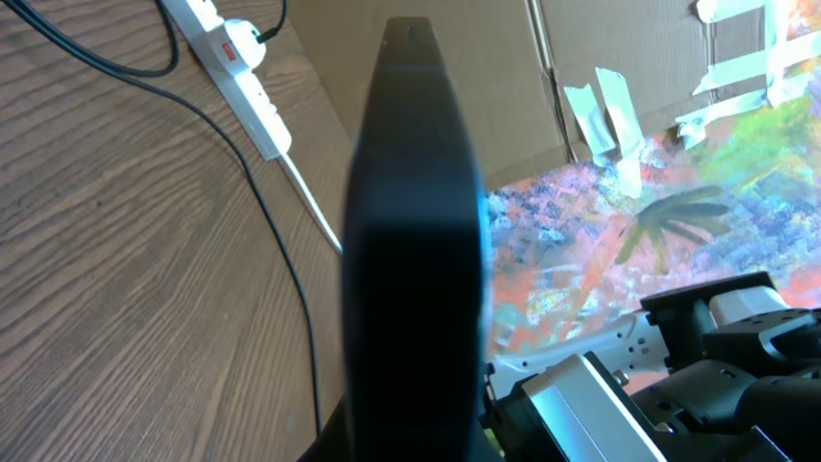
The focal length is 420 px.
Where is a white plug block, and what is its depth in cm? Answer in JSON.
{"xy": [228, 51], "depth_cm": 42.4}
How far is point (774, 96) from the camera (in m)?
0.88
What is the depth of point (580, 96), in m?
0.87
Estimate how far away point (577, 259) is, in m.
1.09
